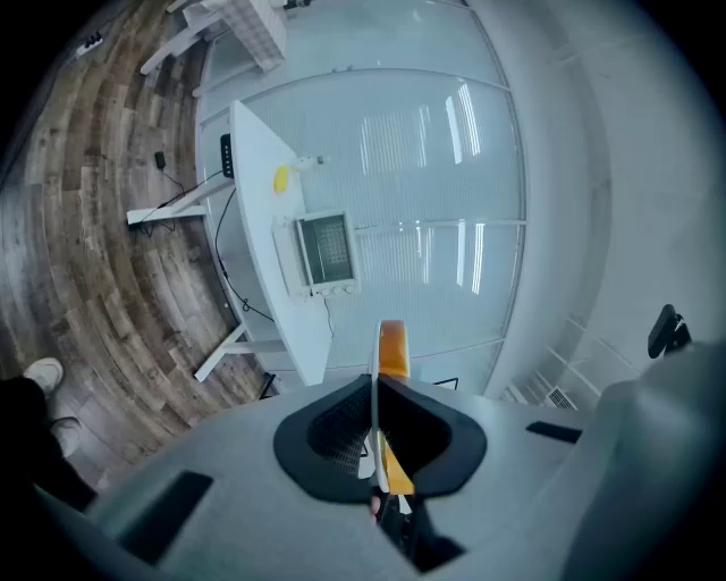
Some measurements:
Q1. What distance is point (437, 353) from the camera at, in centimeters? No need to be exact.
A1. That's 148 cm.

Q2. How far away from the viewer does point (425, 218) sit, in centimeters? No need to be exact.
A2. 103 cm, roughly.

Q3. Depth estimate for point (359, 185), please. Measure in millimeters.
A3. I'd say 937 mm.

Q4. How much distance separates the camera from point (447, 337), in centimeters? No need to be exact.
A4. Its depth is about 141 cm.

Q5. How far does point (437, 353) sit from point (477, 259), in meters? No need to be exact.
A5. About 0.90 m apart.

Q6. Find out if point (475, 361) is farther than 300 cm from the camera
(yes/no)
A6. No

